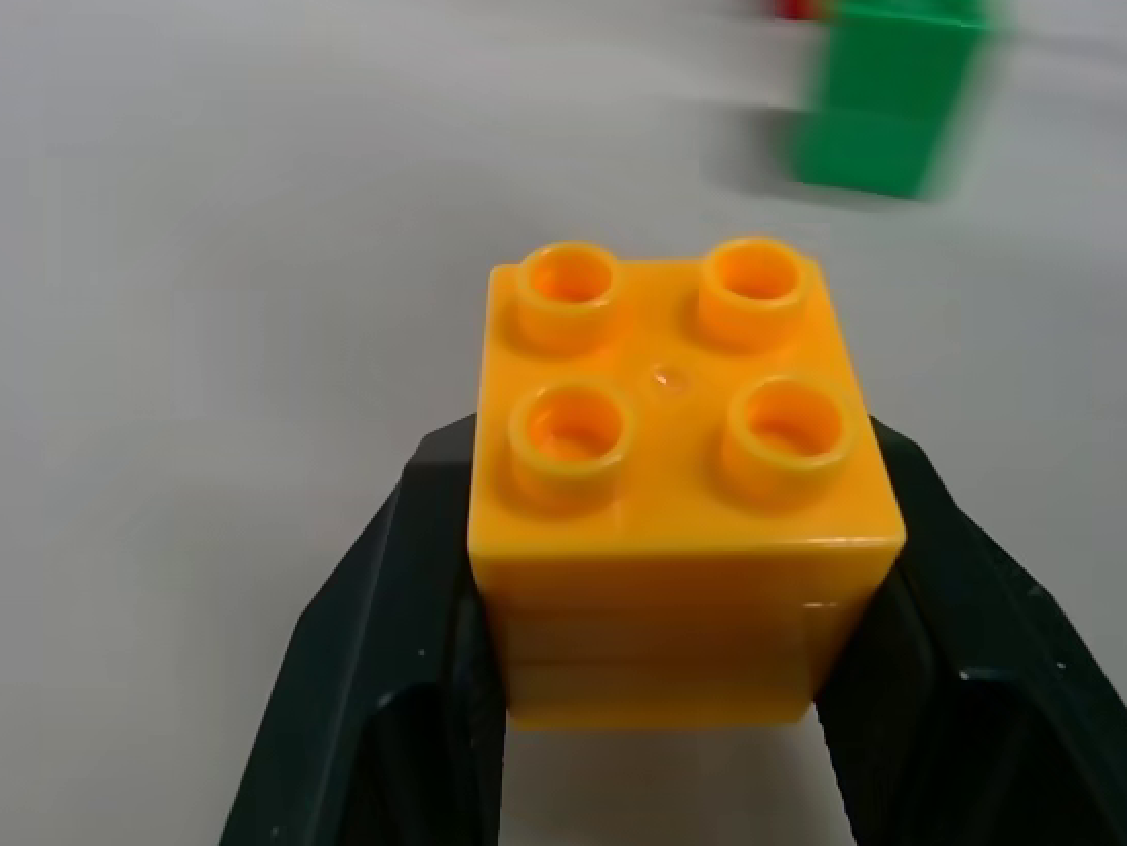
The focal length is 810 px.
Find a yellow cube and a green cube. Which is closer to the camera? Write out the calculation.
Yellow cube: at (681, 472), depth ≈ 6.6 cm
Green cube: at (894, 68), depth ≈ 15.2 cm
Comparison: 6.6 < 15.2
Closer: yellow cube
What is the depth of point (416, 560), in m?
0.07
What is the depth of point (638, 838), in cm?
7.0
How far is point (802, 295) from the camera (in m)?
0.07
